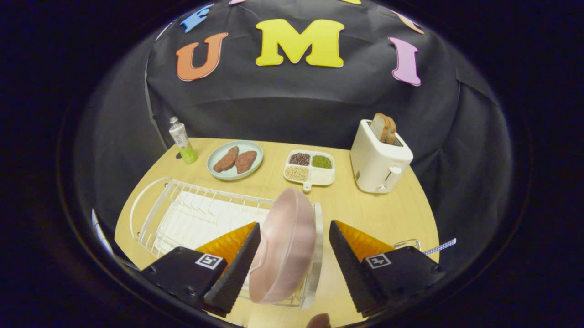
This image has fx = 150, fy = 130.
How far does the camera sit from the spot at pixel 334,119 in millimeters? No need to be exact. Return JSON.
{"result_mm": 600}

the spot at pixel 351,144 or the spot at pixel 257,191 nearer to camera
Return JSON.
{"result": "spot at pixel 257,191"}

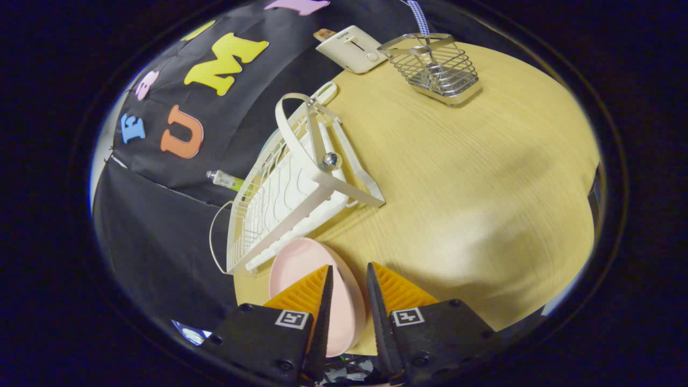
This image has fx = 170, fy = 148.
How far does the camera sit from the spot at pixel 427,134 in millimeters? No need to be exact. Return JSON.
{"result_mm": 182}

the spot at pixel 451,106 or the spot at pixel 269,114 nearer to camera
Return JSON.
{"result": "spot at pixel 451,106"}

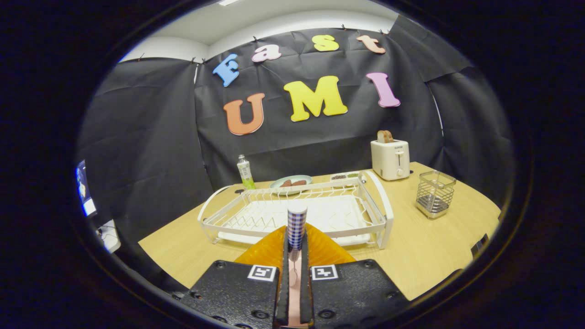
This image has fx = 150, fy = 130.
How far does the camera sit from the spot at pixel 288,136 in millimeters? No need to be exact. Return JSON.
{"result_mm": 884}

the spot at pixel 334,98 or the spot at pixel 353,231 nearer to camera
Return JSON.
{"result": "spot at pixel 353,231"}

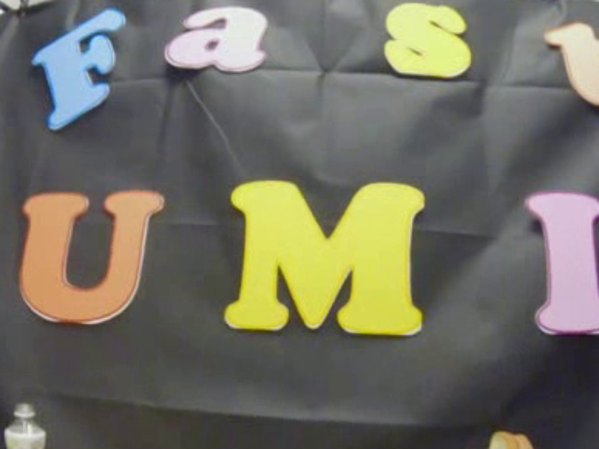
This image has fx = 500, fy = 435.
How far does the camera sit from the spot at pixel 37,68 in millimeters? No need to be exact. Return JSON.
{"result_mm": 1091}

the spot at pixel 244,42 or the spot at pixel 355,363 nearer to camera
Return JSON.
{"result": "spot at pixel 355,363"}

